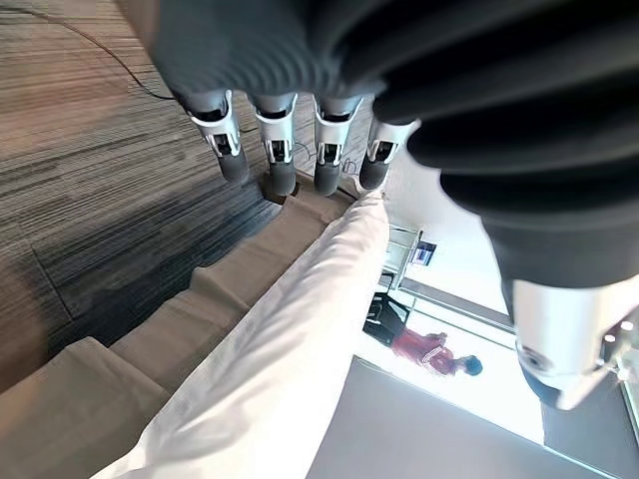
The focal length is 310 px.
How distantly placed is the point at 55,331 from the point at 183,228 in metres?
0.42

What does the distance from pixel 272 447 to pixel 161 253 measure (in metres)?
0.70

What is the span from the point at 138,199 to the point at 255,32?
933mm

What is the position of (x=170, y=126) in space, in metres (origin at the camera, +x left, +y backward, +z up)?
(0.429, -0.864, 0.362)

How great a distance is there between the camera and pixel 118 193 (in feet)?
2.60

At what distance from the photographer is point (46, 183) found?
651mm

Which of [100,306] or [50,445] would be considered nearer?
[50,445]

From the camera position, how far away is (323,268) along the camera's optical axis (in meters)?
0.79

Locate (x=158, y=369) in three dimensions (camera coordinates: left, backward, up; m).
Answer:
(0.299, -0.560, -0.200)

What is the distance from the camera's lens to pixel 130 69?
2.392 feet

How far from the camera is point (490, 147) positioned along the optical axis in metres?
0.07

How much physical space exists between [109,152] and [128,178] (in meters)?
0.08

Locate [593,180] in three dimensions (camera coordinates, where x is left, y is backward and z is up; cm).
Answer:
(-5.6, -6.5, 1.6)

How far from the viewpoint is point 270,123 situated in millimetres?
133

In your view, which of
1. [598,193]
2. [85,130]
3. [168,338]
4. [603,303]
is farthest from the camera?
[85,130]

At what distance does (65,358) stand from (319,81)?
65.7 centimetres

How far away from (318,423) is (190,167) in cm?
80.7

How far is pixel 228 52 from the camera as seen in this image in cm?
6.5

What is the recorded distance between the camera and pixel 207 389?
1.672 ft

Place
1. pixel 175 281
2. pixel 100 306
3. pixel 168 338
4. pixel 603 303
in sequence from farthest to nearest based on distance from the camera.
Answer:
pixel 175 281 → pixel 100 306 → pixel 168 338 → pixel 603 303

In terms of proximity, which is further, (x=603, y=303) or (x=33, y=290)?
(x=33, y=290)

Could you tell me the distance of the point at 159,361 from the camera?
572 millimetres

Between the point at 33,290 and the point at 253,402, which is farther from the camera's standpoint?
the point at 33,290
